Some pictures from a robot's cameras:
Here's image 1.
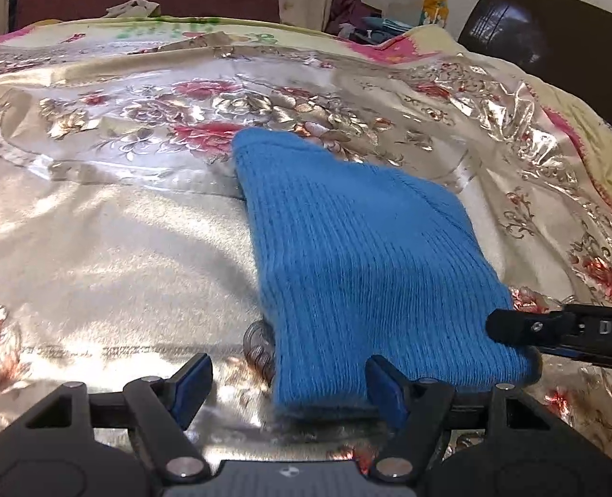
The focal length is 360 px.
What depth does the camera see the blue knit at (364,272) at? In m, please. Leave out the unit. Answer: 0.176
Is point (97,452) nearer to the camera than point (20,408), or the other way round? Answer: point (97,452)
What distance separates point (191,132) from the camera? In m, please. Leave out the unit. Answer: 0.343
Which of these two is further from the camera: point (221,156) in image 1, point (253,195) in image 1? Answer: point (221,156) in image 1
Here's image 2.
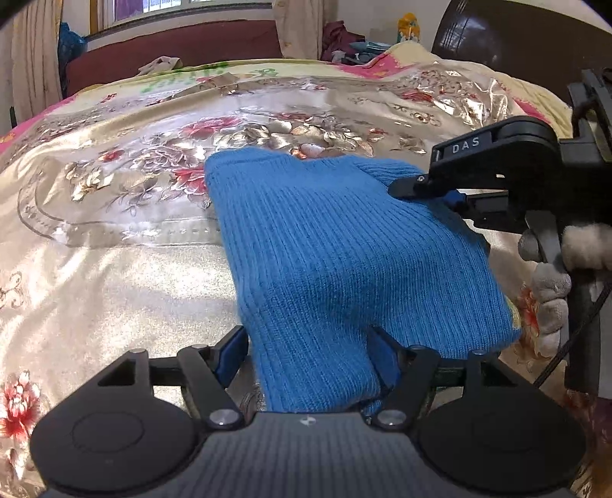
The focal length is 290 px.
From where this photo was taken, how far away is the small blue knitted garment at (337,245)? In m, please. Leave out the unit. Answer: 0.151
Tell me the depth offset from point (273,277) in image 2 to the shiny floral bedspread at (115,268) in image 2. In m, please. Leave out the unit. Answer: 0.050
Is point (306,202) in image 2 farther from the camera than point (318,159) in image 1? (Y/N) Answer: N.
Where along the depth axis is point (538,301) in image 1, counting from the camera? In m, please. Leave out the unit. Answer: 0.277
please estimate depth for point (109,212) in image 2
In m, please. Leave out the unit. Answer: 0.233
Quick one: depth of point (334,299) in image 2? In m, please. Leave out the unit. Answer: 0.139
